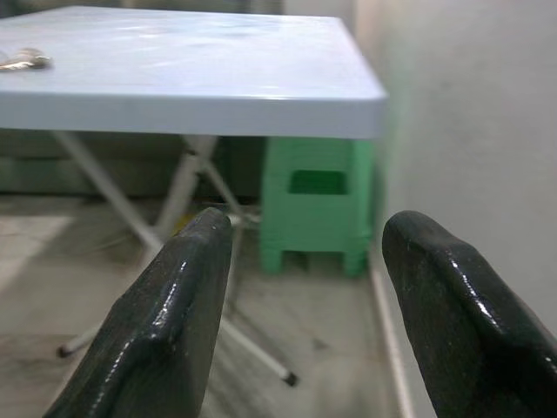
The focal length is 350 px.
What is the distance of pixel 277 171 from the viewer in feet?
3.091

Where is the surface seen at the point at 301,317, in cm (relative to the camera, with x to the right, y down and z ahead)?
(7.1, 31.0, 95.8)

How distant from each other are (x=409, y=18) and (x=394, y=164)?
1.197ft

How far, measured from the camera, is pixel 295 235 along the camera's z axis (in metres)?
1.040

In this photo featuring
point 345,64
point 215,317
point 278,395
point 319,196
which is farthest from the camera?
point 319,196

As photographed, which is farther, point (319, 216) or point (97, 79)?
point (319, 216)

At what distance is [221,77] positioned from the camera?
0.390 metres

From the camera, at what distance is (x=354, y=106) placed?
13.21 inches

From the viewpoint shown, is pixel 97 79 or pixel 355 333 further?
pixel 355 333

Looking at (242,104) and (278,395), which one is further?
(278,395)

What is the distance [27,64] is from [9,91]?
0.076 metres

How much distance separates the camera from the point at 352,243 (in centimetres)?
103.4

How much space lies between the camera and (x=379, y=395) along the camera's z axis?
2.645 ft

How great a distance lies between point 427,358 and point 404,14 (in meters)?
1.036

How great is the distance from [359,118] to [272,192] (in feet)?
2.113

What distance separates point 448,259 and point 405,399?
820 mm

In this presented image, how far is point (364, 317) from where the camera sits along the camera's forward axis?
97.1cm

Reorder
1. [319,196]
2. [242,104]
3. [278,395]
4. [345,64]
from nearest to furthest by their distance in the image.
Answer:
[242,104] < [345,64] < [278,395] < [319,196]

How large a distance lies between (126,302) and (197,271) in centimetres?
1.4

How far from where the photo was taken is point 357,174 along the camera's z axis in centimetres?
93.6

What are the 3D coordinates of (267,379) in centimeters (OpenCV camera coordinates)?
(-2.0, 41.8, 82.9)

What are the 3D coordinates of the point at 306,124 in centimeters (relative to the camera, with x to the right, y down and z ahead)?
(3.1, -8.1, 34.8)

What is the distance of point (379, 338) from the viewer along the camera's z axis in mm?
918
